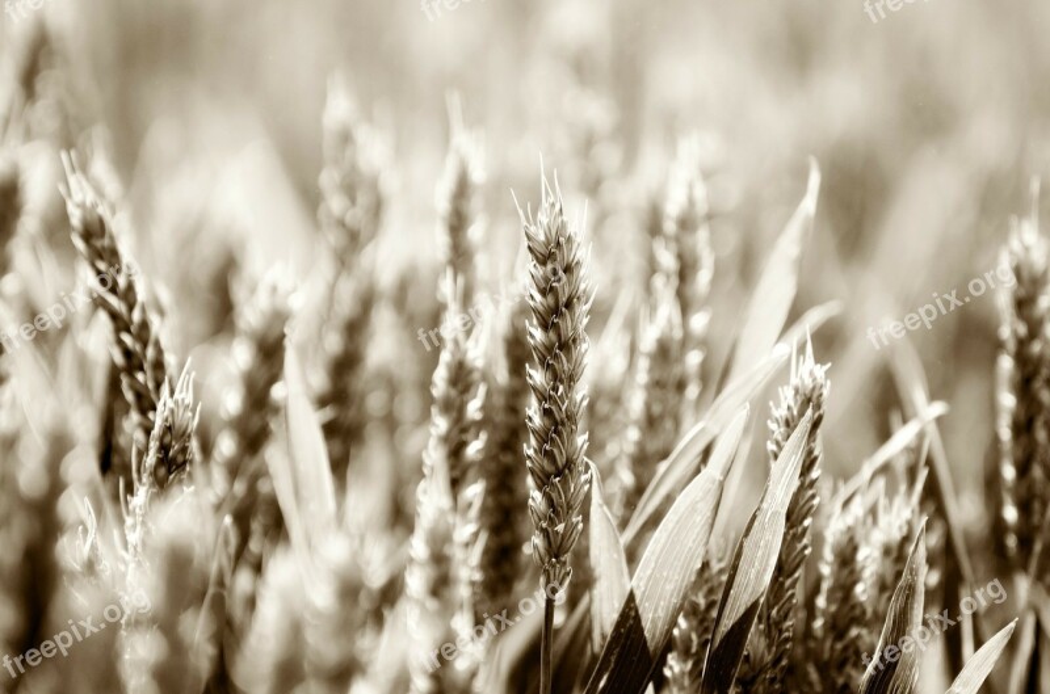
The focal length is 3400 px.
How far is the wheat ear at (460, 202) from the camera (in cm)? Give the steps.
Edges: (466, 127), (461, 305)
Physical span ≈ 4.6 cm
Span in the image = √((466 - 461)² + (305 - 127)²) = 178 px
Distance = focal length × physical span / span in the image = 3400 × 4.6 / 178 = 87.9 cm
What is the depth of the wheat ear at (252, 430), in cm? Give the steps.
Edges: (286, 277), (236, 550)
Physical span ≈ 6.9 cm
Span in the image = √((286 - 236)² + (550 - 277)²) = 278 px
Distance = focal length × physical span / span in the image = 3400 × 6.9 / 278 = 84.4 cm
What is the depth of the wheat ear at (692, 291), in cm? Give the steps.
Edges: (679, 139), (702, 382)
Physical span ≈ 6.2 cm
Span in the image = √((702 - 679)² + (382 - 139)²) = 244 px
Distance = focal length × physical span / span in the image = 3400 × 6.2 / 244 = 86.4 cm
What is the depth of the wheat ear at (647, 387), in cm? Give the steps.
Edges: (664, 283), (629, 518)
Physical span ≈ 6.0 cm
Span in the image = √((664 - 629)² + (518 - 283)²) = 238 px
Distance = focal length × physical span / span in the image = 3400 × 6.0 / 238 = 85.7 cm
